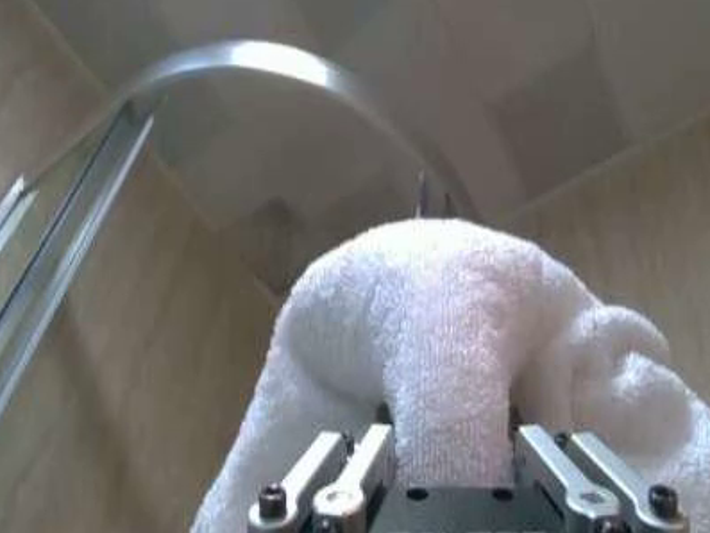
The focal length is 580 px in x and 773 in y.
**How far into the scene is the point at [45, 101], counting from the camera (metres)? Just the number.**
1.54

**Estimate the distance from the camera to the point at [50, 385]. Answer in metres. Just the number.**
1.34

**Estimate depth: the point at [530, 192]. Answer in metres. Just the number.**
1.63

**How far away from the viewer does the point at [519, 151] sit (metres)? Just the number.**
1.56

